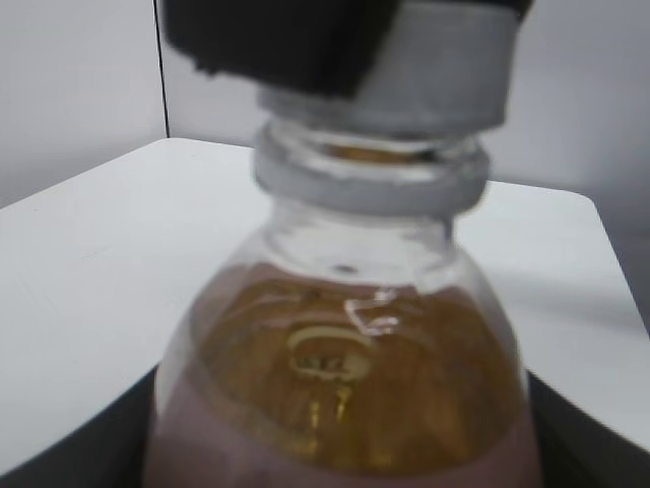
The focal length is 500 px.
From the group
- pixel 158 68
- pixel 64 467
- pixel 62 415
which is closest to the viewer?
pixel 64 467

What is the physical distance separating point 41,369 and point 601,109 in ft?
1.795

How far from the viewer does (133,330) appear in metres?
0.327

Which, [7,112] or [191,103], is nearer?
[7,112]

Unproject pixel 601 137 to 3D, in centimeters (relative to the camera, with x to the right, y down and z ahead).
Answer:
(29.3, -9.5, 53.4)

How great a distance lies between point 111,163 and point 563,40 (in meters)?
0.502

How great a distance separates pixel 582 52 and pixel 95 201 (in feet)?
1.656

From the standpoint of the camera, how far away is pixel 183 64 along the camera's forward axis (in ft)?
2.102

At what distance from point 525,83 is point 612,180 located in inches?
5.62

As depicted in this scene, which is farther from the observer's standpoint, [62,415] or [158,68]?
[158,68]

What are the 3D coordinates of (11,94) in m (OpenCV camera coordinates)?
(-0.311, -0.132, 0.500)

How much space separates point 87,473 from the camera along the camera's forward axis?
67 millimetres

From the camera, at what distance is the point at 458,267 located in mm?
400

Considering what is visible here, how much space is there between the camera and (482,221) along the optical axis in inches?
19.23

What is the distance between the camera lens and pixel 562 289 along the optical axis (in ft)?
1.287

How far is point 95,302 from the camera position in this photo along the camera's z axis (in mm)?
351

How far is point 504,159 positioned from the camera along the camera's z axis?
574 millimetres

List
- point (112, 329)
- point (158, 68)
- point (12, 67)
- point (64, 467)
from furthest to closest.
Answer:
point (158, 68) → point (12, 67) → point (112, 329) → point (64, 467)

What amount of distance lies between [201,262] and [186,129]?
0.331m

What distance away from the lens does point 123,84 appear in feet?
2.008

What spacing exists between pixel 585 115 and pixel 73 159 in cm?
56.7

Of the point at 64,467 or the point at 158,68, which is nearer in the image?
the point at 64,467

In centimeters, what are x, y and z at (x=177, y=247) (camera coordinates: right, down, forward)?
(-12.4, 1.7, 42.0)
